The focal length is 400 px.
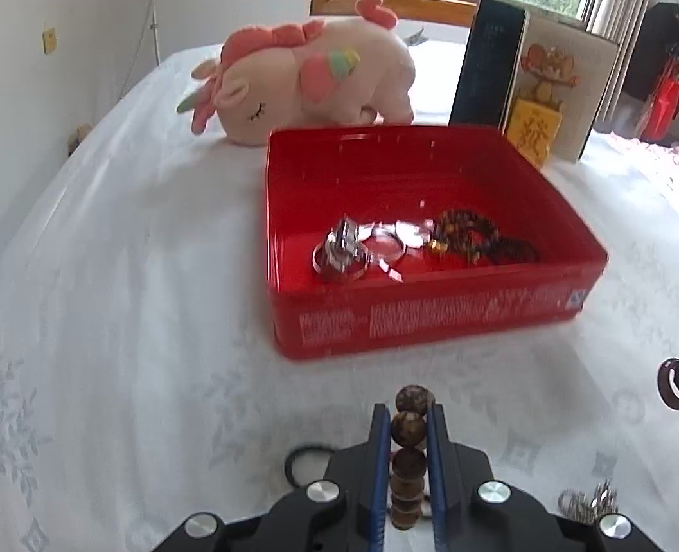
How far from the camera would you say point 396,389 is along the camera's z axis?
251 millimetres

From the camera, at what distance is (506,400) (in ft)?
0.79

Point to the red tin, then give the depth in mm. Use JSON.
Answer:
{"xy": [424, 313], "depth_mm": 251}

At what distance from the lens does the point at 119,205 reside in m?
0.42

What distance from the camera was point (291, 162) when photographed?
40.4cm

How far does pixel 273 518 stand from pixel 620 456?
0.26m

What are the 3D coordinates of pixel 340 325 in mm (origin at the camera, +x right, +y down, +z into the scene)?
(0, 31, 247)

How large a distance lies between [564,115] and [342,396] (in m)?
0.51

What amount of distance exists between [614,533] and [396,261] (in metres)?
0.29

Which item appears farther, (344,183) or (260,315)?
(344,183)

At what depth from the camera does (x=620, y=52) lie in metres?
1.53

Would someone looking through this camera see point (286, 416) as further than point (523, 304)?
No

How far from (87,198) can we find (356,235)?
37.2 cm

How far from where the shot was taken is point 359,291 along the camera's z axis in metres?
0.23

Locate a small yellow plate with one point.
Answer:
(48, 39)

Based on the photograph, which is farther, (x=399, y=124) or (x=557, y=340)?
(x=399, y=124)

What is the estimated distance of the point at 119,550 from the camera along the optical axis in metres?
0.17

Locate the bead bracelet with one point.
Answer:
(411, 425)

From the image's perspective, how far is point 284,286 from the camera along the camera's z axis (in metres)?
0.32

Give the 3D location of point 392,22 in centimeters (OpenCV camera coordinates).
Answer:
(5.7, -36.4, 47.8)
